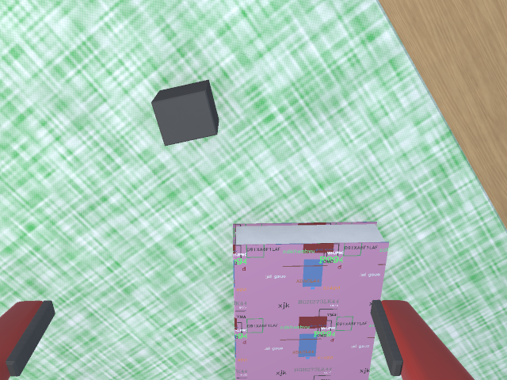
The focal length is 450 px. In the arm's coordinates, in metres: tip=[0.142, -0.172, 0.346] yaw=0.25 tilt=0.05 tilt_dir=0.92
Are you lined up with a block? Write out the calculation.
Block: at (186, 112)
Going straight down, the gripper lands at: (228, 79)
Error right in the picture ≈ -0.030 m
Error up in the picture ≈ -0.015 m
Picture right, in the arm's axes = (cos(yaw), sin(yaw)) = (cos(0.25), sin(0.25)) = (0.969, 0.247)
Picture up, in the arm's axes = (-sin(yaw), cos(yaw)) = (-0.247, 0.969)
Move = error right × picture right + error up × picture up = -0.030 × (0.969, 0.247) + (-0.015) × (-0.247, 0.969) = (-0.025, -0.022) m
Goal = tip + move = (0.142, -0.172) + (-0.025, -0.022) = (0.117, -0.194) m
Distance to move = √((-0.025)² + (-0.022)²) = 0.033 m
Lined up (within 0.02 m)? 0.033 ≥ 0.02, so no
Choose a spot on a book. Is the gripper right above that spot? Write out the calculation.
Book: at (306, 299)
Going straight down, the gripper lands at: (228, 79)
Error right in the picture ≈ 0.061 m
Error up in the picture ≈ -0.182 m
Picture right, in the arm's axes = (cos(yaw), sin(yaw)) = (cos(0.25), sin(0.25)) = (0.969, 0.247)
Picture up, in the arm's axes = (-sin(yaw), cos(yaw)) = (-0.247, 0.969)
Move = error right × picture right + error up × picture up = 0.061 × (0.969, 0.247) + (-0.182) × (-0.247, 0.969) = (0.104, -0.161) m
Goal = tip + move = (0.142, -0.172) + (0.104, -0.161) = (0.246, -0.333) m
Distance to move = √(0.104² + (-0.161)²) = 0.192 m
Lined up (within 0.02 m)? 0.192 ≥ 0.02, so no
